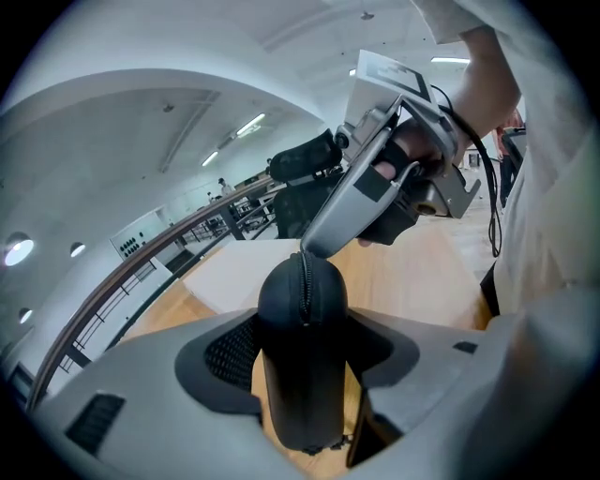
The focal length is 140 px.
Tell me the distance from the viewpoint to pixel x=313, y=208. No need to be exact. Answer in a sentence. Relative to the camera, pixel x=313, y=208 sits at a depth of 65 centimeters.
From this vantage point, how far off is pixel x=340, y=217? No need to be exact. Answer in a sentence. Along the camera's viewing axis, pixel x=340, y=217 is 9 centimeters out.
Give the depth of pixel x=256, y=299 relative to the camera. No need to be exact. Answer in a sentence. Pixel x=256, y=299 is at a depth of 26 centimeters.
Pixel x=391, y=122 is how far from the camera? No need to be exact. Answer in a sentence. In camera coordinates, pixel x=391, y=122 has a depth of 7 centimeters.
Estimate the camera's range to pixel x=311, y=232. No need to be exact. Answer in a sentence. Pixel x=311, y=232 appears at a camera distance of 10 centimeters.
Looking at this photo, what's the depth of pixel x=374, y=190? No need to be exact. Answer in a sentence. By my estimate, pixel x=374, y=190 is 8 centimeters from the camera.
